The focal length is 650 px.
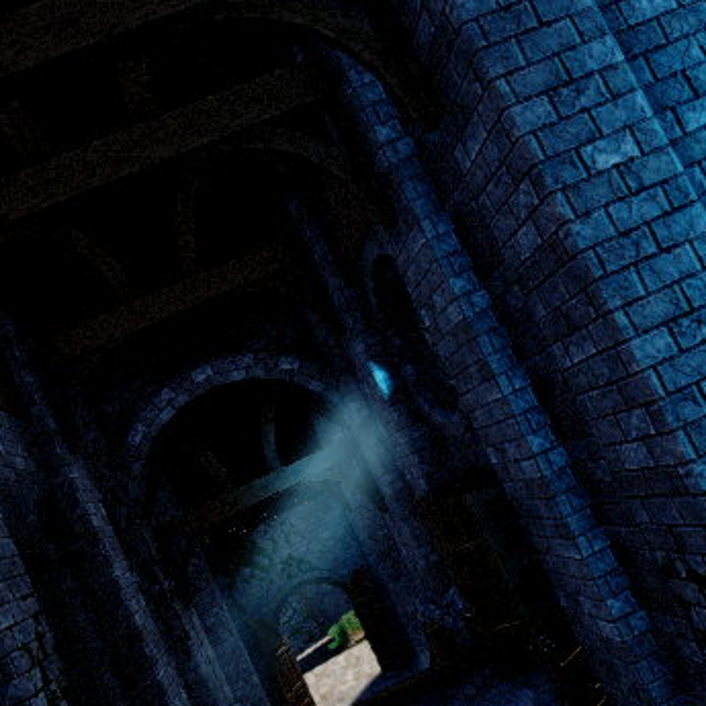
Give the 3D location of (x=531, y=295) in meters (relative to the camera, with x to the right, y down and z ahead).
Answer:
(1.17, -0.34, 4.53)

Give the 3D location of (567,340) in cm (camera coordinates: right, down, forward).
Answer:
(135, -4, 431)

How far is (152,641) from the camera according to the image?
8.59m

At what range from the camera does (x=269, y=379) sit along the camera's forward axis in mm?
12414

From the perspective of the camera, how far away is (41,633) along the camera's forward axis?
17.4 feet

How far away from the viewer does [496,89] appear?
13.3 feet

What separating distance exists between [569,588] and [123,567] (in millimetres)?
6218

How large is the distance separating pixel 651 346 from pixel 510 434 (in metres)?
2.10

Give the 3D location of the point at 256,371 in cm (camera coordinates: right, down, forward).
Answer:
(-185, 42, 1239)

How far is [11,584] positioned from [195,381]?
7125 mm

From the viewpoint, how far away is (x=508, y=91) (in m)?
4.05

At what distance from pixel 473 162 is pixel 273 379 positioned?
27.5 feet

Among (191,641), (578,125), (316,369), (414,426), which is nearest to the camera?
(578,125)

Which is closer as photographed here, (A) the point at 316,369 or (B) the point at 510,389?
(B) the point at 510,389

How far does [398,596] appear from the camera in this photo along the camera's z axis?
693 inches

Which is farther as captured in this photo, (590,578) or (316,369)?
(316,369)

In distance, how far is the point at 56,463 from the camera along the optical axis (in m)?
8.59

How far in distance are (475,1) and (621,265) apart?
1748 millimetres

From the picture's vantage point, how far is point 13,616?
494 cm

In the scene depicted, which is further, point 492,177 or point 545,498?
point 545,498

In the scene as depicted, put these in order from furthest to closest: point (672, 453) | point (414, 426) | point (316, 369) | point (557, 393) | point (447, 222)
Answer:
point (316, 369) → point (414, 426) → point (447, 222) → point (557, 393) → point (672, 453)

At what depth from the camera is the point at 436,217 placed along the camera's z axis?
5.91 m

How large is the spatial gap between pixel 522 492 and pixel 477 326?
1.59 meters
